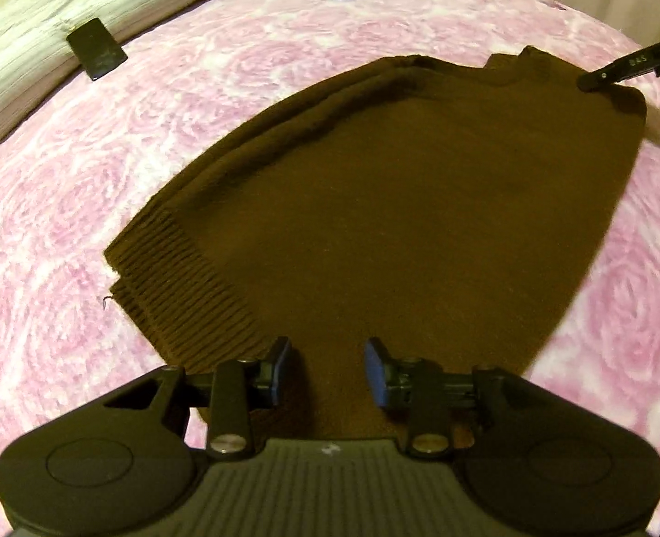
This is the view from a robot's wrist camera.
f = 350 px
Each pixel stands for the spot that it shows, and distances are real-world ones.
Query: How much distance lies between pixel (342, 259) and pixel (519, 14), point to point?
Result: 57.8 cm
Query: Distance of pixel (342, 259) from the lens?
Result: 18.6 cm
Query: Is pixel (564, 81) nearer the camera than pixel (235, 337), or is it the reverse?
Result: pixel (235, 337)
